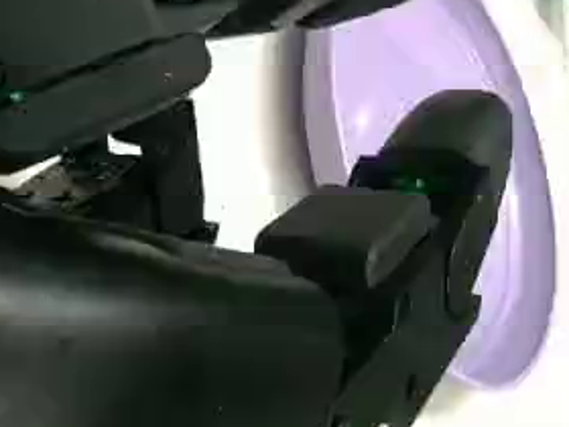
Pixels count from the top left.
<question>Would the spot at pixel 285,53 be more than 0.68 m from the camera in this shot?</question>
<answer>No</answer>
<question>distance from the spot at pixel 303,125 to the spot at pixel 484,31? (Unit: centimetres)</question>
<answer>15.2 cm</answer>
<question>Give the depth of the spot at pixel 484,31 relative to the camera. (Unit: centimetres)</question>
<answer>38.4 cm</answer>
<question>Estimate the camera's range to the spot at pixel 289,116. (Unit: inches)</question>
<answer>10.9 in</answer>
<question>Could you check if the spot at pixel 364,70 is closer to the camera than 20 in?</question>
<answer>Yes</answer>
